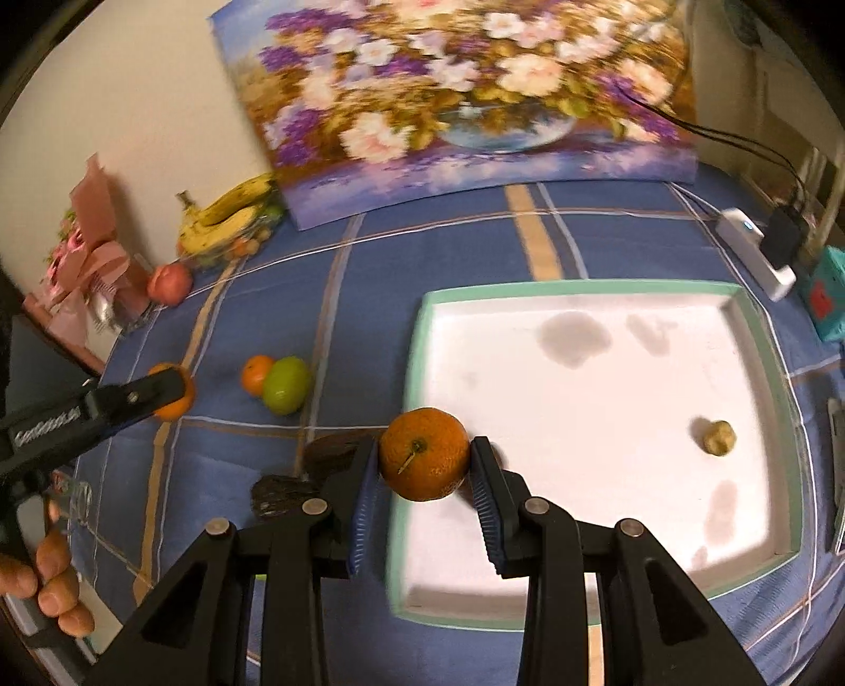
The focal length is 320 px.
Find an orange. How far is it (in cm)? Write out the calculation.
Position in the image: (423, 448)
Edges: (424, 408), (424, 500)
Apparent span = 500 - 408 = 92 px
Physical span ≈ 3.5 cm
Depth = focal length × physical span / apparent span = 320 × 3.5 / 92 = 12.2 cm
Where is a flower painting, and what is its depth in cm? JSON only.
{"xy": [374, 103], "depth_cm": 28.3}
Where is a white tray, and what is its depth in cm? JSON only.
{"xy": [594, 384], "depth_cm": 20.4}
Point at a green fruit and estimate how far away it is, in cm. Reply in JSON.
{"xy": [285, 384], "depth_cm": 24.3}
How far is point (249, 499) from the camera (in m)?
0.229
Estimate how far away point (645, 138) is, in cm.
25.7
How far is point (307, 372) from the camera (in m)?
0.260
